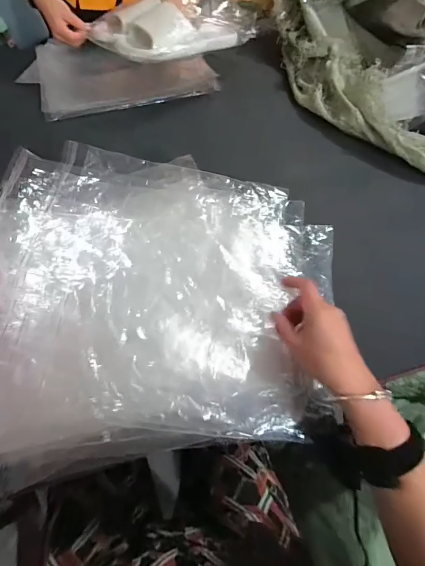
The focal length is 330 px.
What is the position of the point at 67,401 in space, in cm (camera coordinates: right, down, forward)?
(-17.6, 14.1, 40.0)

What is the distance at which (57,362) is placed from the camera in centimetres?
41.3

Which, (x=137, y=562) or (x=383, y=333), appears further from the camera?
(x=383, y=333)

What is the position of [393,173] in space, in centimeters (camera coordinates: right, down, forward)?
(39.6, -24.5, 72.3)

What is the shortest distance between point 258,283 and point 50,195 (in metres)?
0.344

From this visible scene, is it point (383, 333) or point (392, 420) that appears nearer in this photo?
point (392, 420)

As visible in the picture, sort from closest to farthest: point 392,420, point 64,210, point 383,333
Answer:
point 392,420, point 64,210, point 383,333

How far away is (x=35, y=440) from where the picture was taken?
391 mm

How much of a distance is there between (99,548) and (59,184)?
0.542 metres

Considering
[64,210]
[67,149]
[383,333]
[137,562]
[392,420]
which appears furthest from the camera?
[383,333]

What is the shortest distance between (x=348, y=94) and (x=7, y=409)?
821 millimetres

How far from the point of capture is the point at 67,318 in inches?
16.88

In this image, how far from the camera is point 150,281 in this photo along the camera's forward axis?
46.5cm

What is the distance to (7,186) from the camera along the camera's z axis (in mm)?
430

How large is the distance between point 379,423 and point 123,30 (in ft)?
2.588

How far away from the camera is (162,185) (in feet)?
1.762

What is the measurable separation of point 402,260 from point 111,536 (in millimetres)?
773

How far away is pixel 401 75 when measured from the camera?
2.052ft

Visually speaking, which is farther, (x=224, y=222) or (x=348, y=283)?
(x=348, y=283)

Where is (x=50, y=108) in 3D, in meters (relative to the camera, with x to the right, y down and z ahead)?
(-0.360, -0.390, 0.666)

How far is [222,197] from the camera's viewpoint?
1.758 ft

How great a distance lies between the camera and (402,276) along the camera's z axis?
793 mm

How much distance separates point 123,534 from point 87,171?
1.870ft
